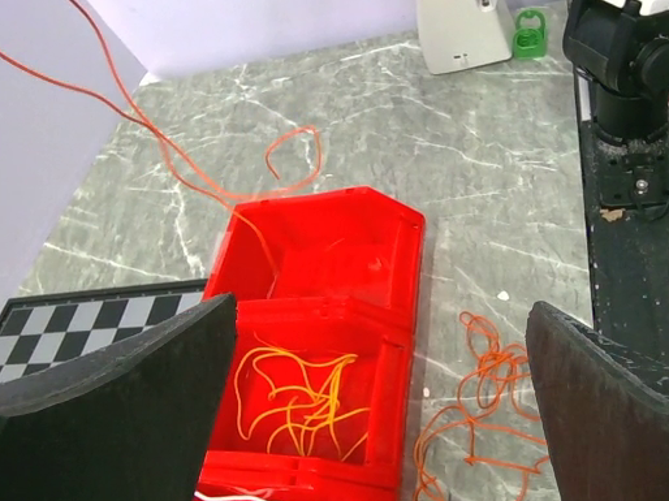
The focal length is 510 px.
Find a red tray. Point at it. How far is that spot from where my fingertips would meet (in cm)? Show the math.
Where the fingertips would meet: at (380, 311), depth ≈ 14.9 cm
Red tray: at (352, 241), depth ≈ 51.4 cm
Forward = object depth - fingertip depth = 51.4 - 14.9 = 36.5 cm
Right of the fingertips ≈ -4.3 cm
Down from the fingertips ≈ -2.7 cm
Straight-line distance = √(forward² + right² + down²) = √(36.5² + (-4.3)² + (-2.7)²) = 36.9 cm
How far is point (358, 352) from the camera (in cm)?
44.2
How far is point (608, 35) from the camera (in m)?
0.386
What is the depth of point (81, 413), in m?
0.078
